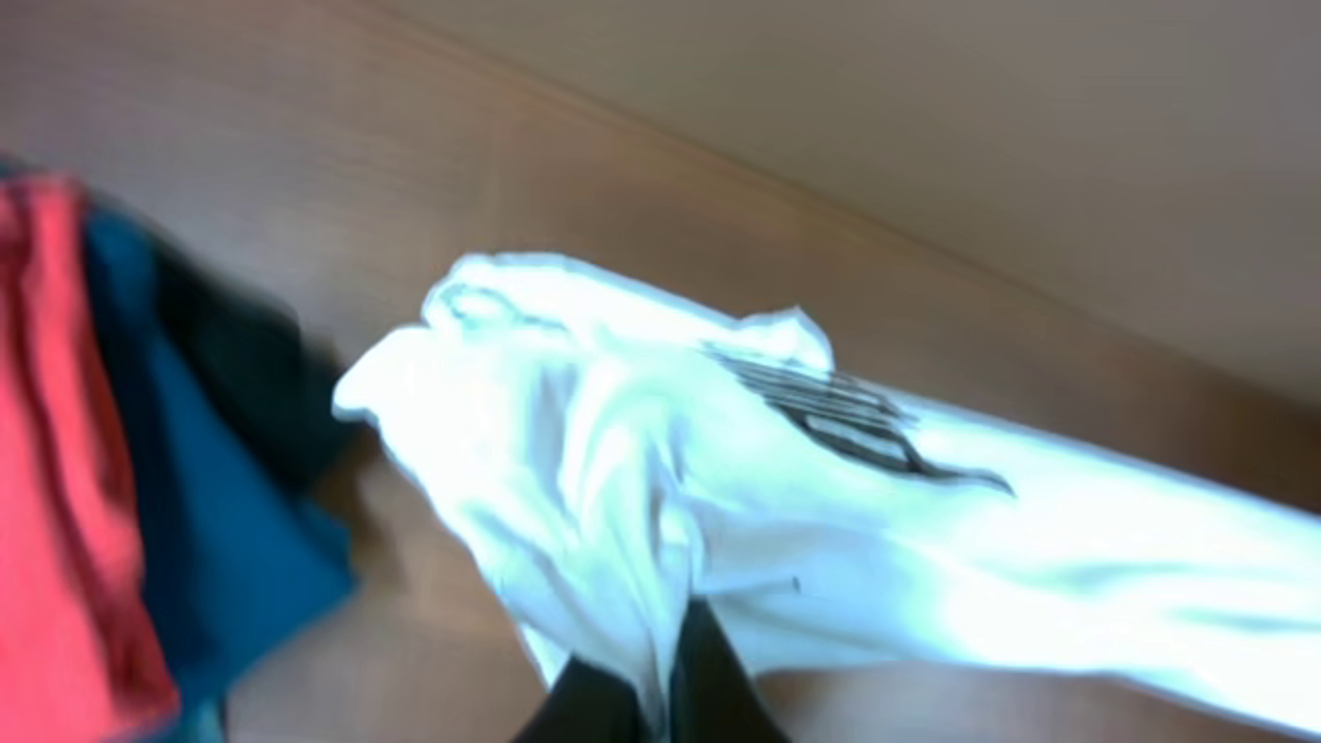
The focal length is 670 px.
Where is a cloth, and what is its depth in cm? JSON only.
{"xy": [250, 576], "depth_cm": 30.0}
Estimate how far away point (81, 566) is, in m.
0.240
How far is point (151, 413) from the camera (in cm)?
28.2
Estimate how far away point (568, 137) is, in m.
0.498
